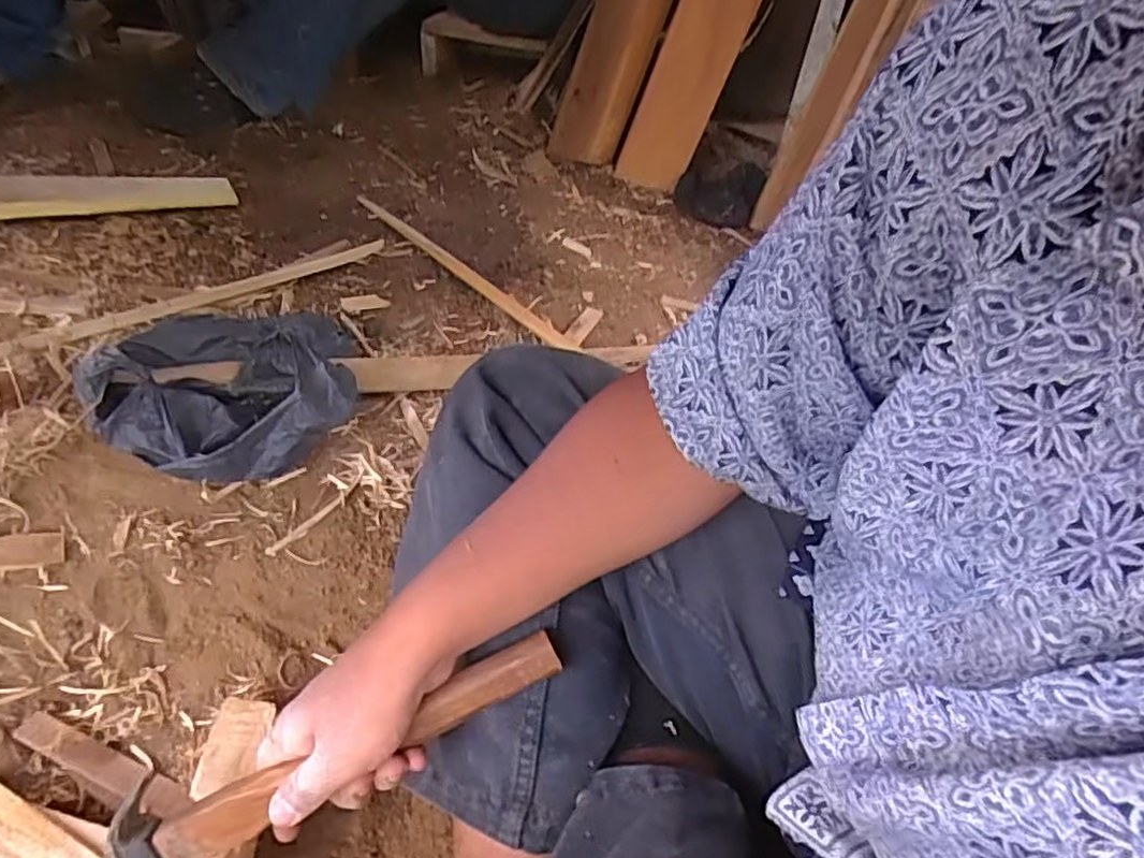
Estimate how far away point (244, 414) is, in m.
0.705
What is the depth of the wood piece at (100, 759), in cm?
50.1
